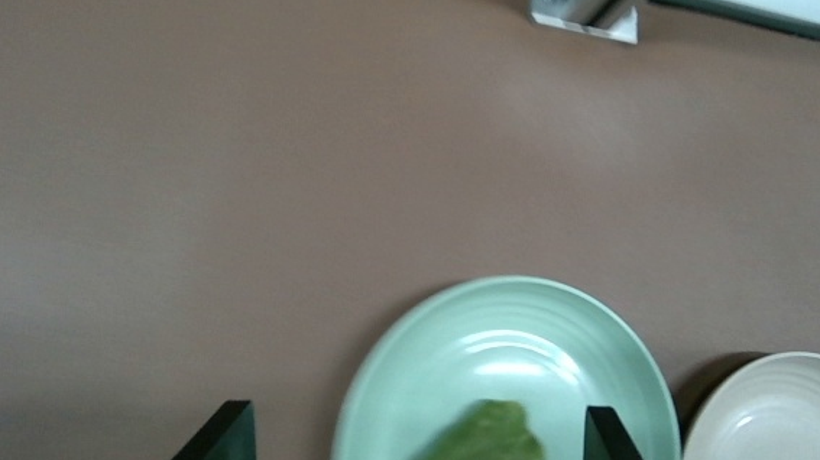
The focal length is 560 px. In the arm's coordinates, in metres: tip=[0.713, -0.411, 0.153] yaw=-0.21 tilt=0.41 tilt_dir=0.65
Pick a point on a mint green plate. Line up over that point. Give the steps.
Mint green plate: pixel (530, 340)
Where the gripper would land: (367, 394)
Gap right in the picture ≈ 0.097 m
Gap up in the picture ≈ 0.027 m
Picture right, in the arm's axes = (cos(yaw), sin(yaw)) = (cos(-0.21), sin(-0.21)) = (0.978, -0.208)
Picture up, in the arm's axes = (-sin(yaw), cos(yaw)) = (0.208, 0.978)
Move = gap right * picture right + gap up * picture up = 0.097 * (0.978, -0.208) + 0.027 * (0.208, 0.978) = (0.100, 0.006) m
New position = tip + move = (0.713, -0.411) + (0.100, 0.006) = (0.813, -0.405) m
Length of the move = sqrt(0.100^2 + 0.006^2) = 0.100 m
Lined up before the move (within 0.02 m)? 0.100 >= 0.02, so no
